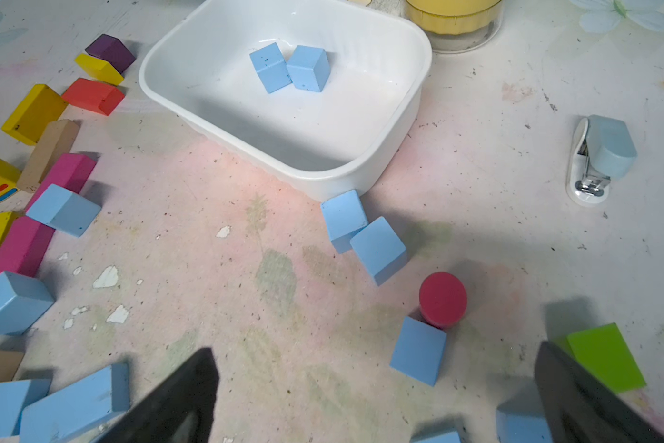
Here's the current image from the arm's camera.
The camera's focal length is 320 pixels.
If a vertical crop line were drawn between the green block @ (599, 348) and the red disc, which side, left or right, should you keep to retain the red disc? left
If the picture were rotated 270 degrees clockwise, would the blue block @ (419, 345) appear above or below the green block @ (599, 348)? below
Scanning the photo bottom row first and moving up, which gets encountered earlier, the small cube @ (342, 209) or the green block @ (599, 348)? the green block
